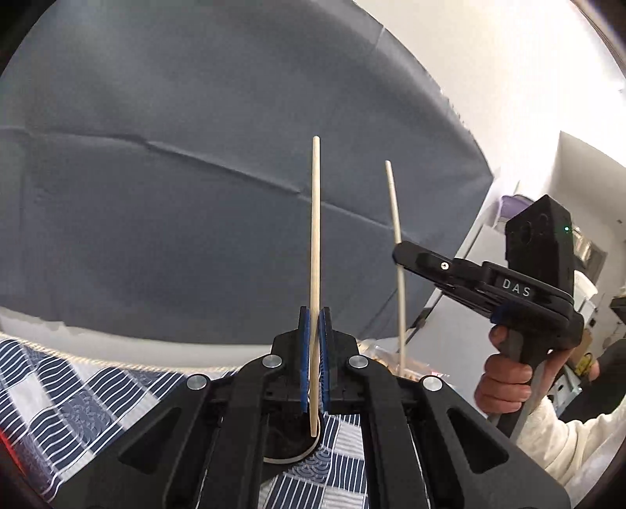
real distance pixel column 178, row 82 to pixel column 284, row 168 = 175 millimeters
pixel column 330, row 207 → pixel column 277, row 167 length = 105 millimeters
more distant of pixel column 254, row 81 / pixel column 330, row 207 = pixel column 330, row 207
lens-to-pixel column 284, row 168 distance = 295 millimeters
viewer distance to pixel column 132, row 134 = 185 millimeters
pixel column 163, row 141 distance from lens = 208 millimeters
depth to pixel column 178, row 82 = 182 millimeters
